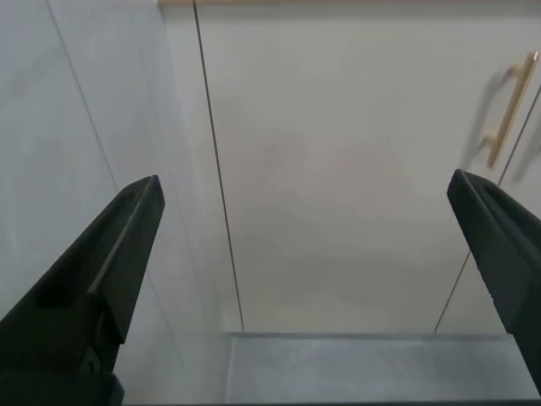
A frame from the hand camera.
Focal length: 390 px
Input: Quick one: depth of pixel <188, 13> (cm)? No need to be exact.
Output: 39 centimetres
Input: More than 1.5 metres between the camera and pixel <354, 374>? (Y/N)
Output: N
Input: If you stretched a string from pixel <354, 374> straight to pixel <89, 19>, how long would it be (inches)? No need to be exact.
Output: 33 inches
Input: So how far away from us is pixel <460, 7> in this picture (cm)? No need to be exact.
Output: 39 centimetres
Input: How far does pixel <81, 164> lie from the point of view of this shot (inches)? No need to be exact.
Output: 10 inches
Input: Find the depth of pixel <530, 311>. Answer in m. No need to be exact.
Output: 0.08 metres
